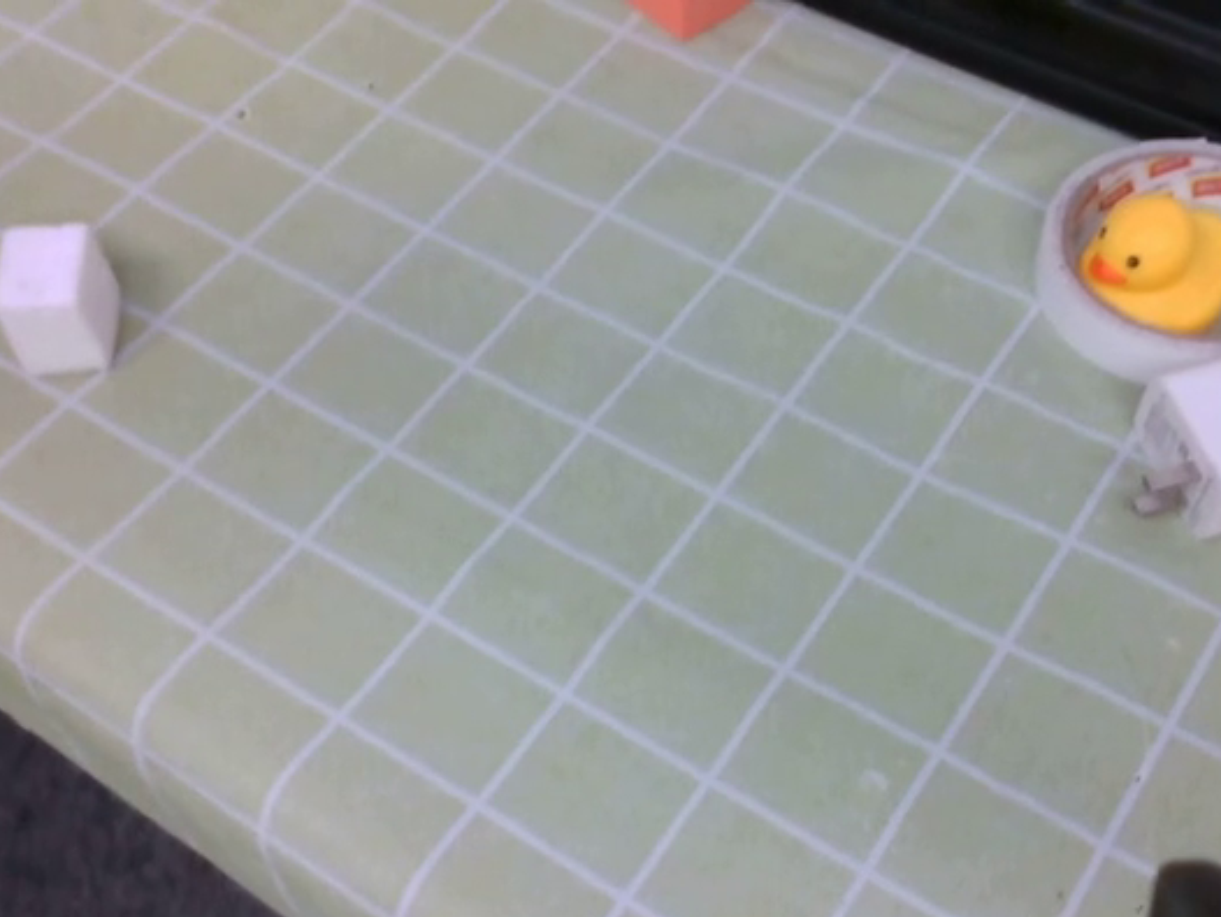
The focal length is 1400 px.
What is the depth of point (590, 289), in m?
0.466
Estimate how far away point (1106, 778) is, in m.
0.376
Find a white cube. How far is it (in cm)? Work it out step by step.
Position in the image: (54, 298)
Opposite edges: (55, 226), (55, 374)
Size in pixels = 374 − 226 = 148 px
Real size ≈ 4.6 cm
Depth = focal length × real size ÷ size in pixels = 1400 × 4.6 ÷ 148 = 43.5 cm
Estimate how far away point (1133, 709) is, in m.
0.386
